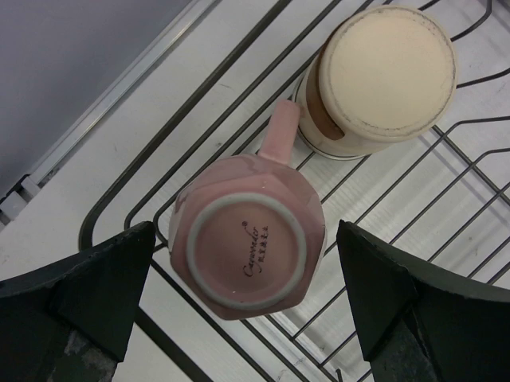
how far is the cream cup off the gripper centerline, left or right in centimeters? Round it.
right: 7 cm
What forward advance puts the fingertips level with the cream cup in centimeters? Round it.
5 cm
